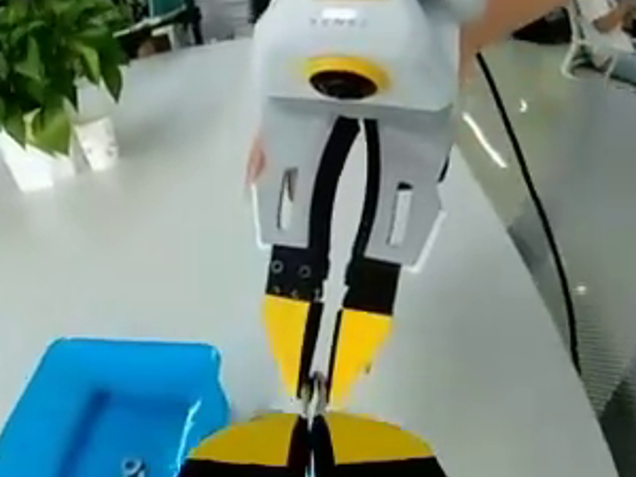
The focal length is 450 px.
Seen from the camera, the point at (177, 85) lies at a depth of 41.3 inches.
The scene depth at the point at (49, 134) is 20.2 inches.
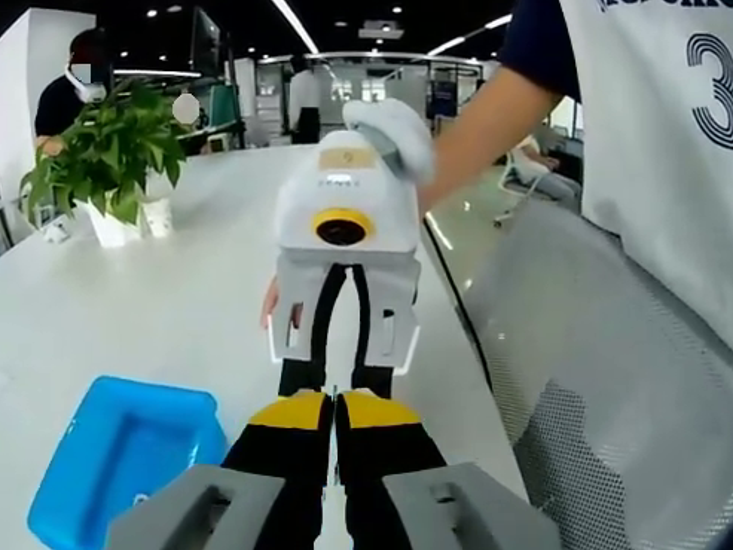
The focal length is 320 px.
Seen from the camera, the point at (369, 403) lies at a depth of 4.2 inches.
The scene depth at the point at (252, 58) is 174.1 inches.
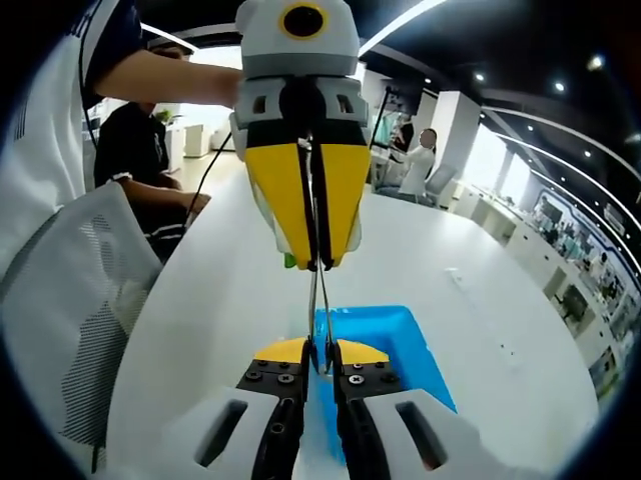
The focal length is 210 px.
Seen from the camera, the point at (212, 216) lies at a depth of 16.4 inches.
The scene depth at the point at (274, 69) is 4.0 inches.
